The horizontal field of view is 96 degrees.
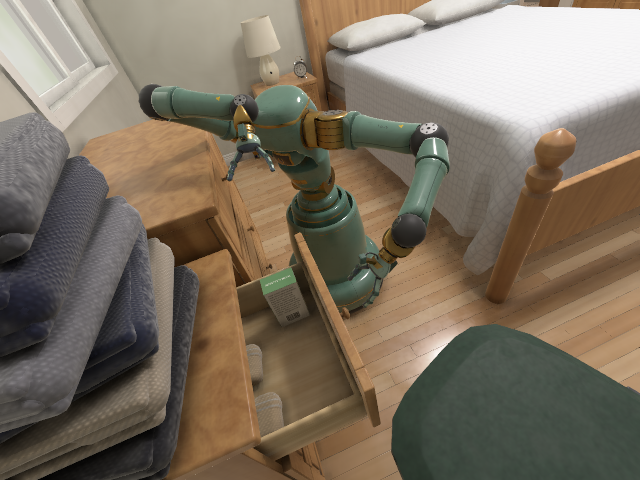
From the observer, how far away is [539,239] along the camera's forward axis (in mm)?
1071

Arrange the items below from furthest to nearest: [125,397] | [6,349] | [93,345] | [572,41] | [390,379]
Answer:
[572,41] → [390,379] → [125,397] → [93,345] → [6,349]

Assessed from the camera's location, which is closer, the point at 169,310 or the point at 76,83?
the point at 169,310

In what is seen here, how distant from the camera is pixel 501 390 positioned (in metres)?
0.438

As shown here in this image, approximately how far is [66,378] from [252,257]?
2.656 ft

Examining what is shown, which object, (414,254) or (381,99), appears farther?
(381,99)

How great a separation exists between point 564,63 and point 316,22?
5.703 feet

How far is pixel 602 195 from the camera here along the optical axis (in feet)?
3.363

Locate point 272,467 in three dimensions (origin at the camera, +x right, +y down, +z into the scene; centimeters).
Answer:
(-8.9, 42.4, 53.5)

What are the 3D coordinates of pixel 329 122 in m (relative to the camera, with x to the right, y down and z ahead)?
(0.025, -0.312, 0.762)

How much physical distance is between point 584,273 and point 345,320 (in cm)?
109.4

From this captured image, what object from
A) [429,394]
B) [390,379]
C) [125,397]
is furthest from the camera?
[390,379]

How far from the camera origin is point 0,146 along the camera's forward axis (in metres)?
0.296

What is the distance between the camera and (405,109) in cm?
151.9

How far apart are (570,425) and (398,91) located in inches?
60.72

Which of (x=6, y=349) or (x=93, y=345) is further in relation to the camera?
(x=93, y=345)

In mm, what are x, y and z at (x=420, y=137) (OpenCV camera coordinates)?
(227, -232, 648)

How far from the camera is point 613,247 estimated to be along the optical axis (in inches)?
53.27

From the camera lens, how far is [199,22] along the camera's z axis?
2.064 metres

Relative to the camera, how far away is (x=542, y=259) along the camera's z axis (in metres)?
1.381

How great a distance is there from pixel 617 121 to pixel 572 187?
378 millimetres

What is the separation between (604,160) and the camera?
1135mm

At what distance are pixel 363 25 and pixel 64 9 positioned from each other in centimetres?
183.6
